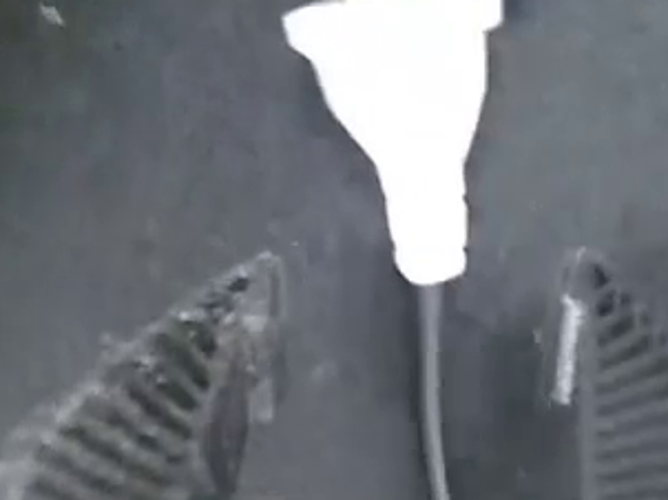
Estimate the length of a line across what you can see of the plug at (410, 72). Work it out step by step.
Actual size ≈ 2.2 cm
Edge pixels: (332, 110), (488, 35)
Apparent size = √((488 - 332)² + (110 - 35)²) = 173 px
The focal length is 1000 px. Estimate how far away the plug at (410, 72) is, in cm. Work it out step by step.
Distance = focal length · actual size / apparent size = 1000 · 2.2 / 173 = 12.7 cm
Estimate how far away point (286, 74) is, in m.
0.13
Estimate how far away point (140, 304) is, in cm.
13.9
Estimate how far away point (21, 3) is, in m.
0.13
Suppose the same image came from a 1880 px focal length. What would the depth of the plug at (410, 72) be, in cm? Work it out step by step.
Distance = focal length · actual size / apparent size = 1880 · 2.2 / 173 = 23.9 cm
